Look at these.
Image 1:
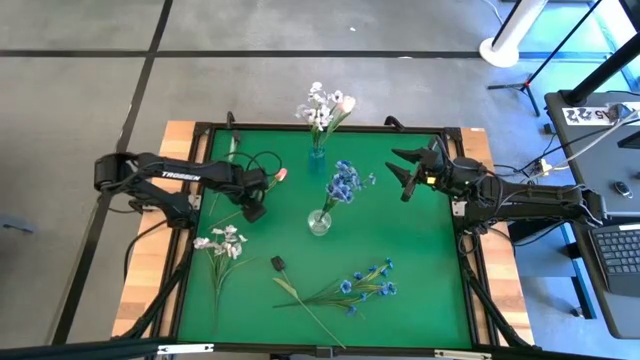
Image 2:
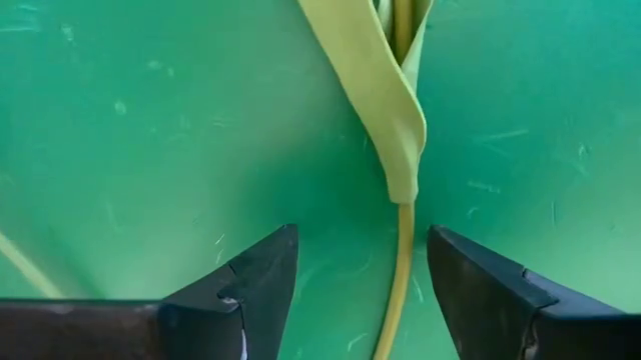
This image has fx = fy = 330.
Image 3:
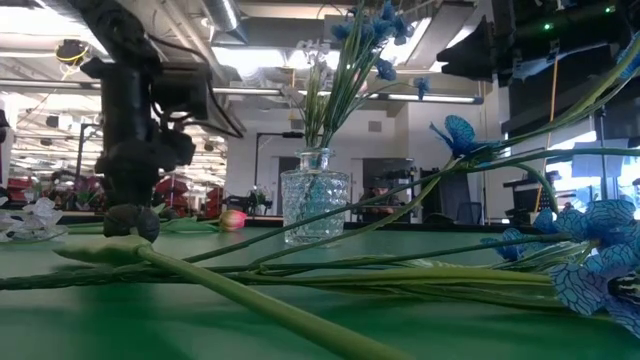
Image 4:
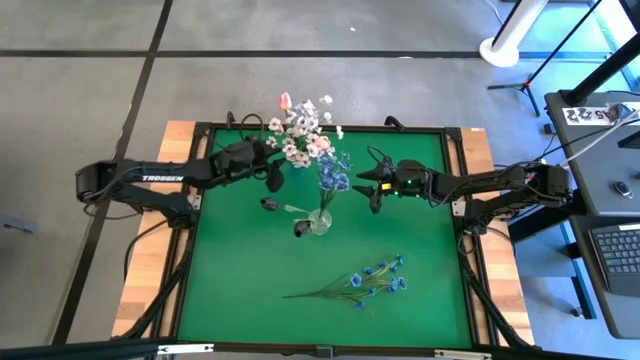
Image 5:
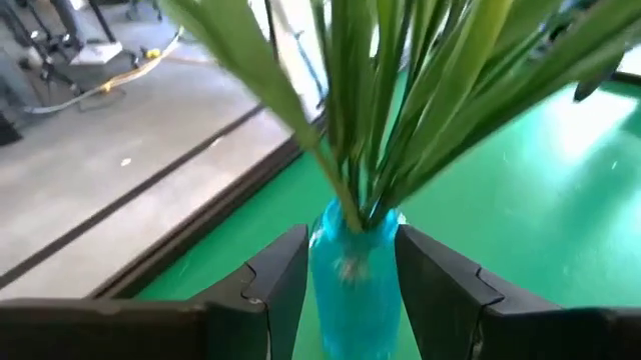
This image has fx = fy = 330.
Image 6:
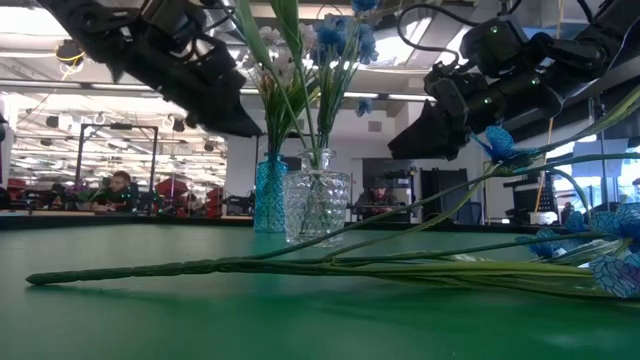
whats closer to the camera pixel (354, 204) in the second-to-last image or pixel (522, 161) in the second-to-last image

pixel (354, 204) in the second-to-last image

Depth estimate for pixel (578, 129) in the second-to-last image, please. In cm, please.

44.2

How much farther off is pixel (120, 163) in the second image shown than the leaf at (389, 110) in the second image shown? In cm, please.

2.0

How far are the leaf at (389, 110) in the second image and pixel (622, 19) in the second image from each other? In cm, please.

7.8

